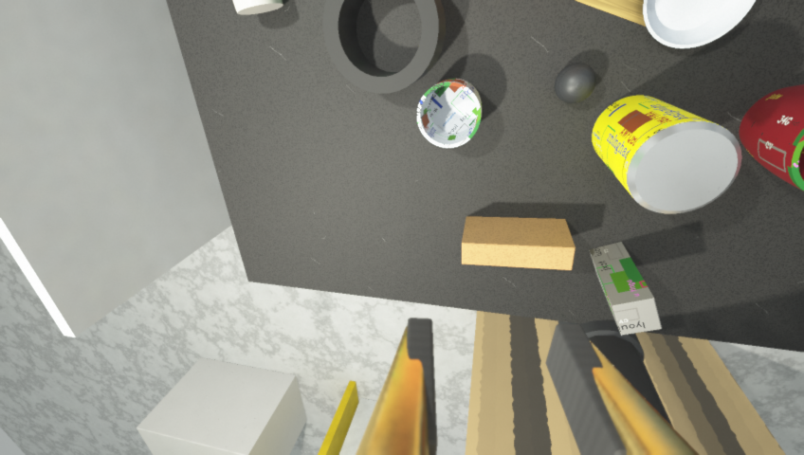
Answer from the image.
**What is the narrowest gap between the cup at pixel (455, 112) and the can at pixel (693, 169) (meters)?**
0.108

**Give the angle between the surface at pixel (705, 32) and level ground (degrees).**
53

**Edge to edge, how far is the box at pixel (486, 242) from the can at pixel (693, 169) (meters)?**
0.074

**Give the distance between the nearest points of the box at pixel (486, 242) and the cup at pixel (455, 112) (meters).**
0.096

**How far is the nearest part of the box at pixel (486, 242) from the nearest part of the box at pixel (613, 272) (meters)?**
0.032

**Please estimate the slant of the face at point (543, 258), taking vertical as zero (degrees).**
90

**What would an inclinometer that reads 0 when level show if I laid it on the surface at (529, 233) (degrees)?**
90

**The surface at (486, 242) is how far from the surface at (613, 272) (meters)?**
0.130

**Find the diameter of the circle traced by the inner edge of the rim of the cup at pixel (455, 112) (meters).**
0.054

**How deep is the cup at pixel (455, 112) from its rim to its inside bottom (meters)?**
0.042

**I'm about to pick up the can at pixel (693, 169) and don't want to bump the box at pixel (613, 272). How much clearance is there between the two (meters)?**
0.091

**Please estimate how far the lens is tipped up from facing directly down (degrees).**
31

